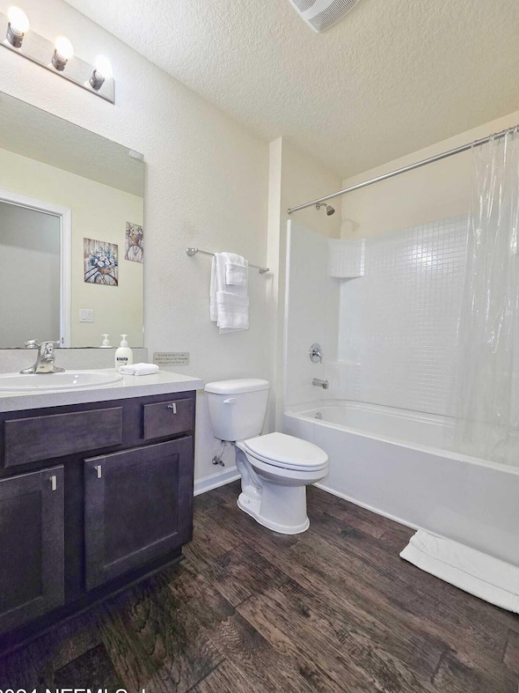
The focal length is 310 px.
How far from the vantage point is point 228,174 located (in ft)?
7.06

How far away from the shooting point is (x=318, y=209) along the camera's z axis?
271 cm

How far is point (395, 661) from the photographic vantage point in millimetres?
1001

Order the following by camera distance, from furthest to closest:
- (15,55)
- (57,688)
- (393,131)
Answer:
1. (393,131)
2. (15,55)
3. (57,688)

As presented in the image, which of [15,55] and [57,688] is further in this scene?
[15,55]

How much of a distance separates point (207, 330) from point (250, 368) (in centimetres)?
48

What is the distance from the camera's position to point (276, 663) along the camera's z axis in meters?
0.98

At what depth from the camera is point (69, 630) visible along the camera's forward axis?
106 centimetres

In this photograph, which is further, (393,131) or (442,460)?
(393,131)

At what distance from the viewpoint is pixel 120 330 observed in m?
1.65

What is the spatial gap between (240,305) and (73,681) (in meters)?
1.79

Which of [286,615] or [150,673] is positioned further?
[286,615]

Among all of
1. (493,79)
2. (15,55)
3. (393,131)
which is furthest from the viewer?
(393,131)

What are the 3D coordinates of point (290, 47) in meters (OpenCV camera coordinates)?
(0.16, -1.52, 1.65)

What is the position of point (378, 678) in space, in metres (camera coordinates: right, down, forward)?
(0.37, 1.04, 0.95)

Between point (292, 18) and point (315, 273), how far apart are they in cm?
151

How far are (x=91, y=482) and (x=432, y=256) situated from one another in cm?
256

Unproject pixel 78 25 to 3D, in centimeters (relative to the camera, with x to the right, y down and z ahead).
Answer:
(-84, -149, 150)

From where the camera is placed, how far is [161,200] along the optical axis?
5.95ft

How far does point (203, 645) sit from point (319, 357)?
203 cm

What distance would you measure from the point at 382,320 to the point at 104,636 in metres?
2.56

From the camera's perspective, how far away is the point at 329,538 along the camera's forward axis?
1625mm

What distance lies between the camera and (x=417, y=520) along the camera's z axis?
1711 mm
